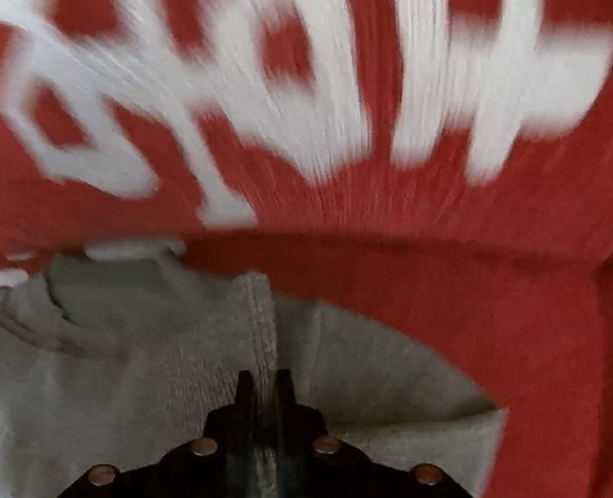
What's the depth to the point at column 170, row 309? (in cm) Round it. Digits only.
17
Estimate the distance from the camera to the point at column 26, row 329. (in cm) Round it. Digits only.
15
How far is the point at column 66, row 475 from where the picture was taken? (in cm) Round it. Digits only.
11
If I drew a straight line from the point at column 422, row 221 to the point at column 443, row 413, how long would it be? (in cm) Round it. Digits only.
8
